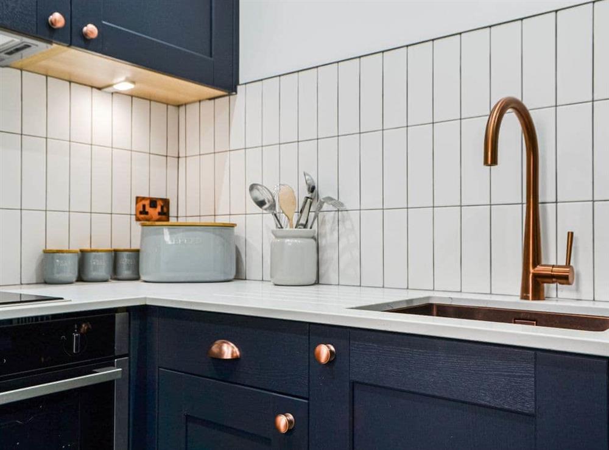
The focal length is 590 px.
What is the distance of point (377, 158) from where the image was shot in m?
1.66

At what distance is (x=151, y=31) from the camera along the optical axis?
174 centimetres

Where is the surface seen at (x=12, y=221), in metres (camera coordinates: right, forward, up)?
(-0.85, 1.70, 0.01)

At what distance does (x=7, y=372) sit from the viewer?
115 centimetres

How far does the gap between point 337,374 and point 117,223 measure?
119cm

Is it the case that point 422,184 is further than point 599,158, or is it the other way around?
point 422,184

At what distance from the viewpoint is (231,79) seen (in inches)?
78.8

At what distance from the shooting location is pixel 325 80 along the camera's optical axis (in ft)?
5.83

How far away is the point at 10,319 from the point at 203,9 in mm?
1187

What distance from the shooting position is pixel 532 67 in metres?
1.40

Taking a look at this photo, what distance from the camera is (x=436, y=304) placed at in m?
1.42

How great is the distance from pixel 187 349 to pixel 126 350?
17 centimetres

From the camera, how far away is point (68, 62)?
1675 mm

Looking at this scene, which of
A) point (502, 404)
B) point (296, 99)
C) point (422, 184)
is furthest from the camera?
point (296, 99)

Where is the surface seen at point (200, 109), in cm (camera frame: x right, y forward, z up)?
(-38, 214, 42)

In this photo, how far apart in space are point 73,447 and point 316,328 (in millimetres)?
629

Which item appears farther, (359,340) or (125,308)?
(125,308)

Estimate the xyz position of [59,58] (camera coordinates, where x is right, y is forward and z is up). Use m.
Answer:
(-0.69, 1.64, 0.47)

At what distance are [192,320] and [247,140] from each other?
0.83 meters

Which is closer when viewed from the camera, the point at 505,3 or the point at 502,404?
the point at 502,404

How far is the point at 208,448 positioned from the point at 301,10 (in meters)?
1.32

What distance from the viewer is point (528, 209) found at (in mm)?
1315

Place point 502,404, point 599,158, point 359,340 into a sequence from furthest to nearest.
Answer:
point 599,158
point 359,340
point 502,404
